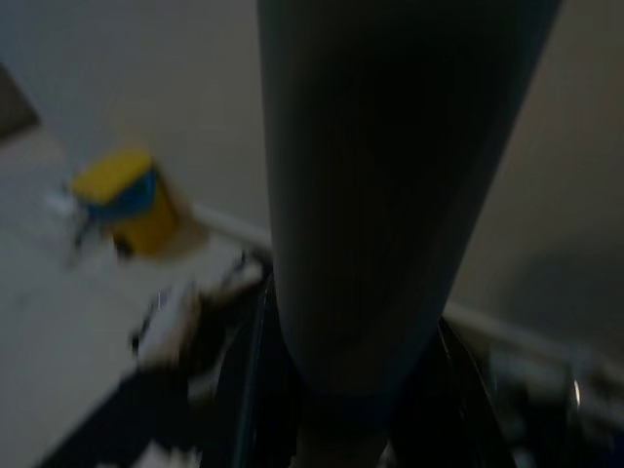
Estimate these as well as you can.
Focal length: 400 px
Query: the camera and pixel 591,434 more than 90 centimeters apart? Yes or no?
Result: no
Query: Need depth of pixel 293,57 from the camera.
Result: approximately 4.8 centimeters
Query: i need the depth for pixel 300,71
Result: approximately 4.9 centimeters
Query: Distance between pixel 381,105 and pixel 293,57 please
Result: approximately 1.2 centimeters
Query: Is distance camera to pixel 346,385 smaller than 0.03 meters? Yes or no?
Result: no
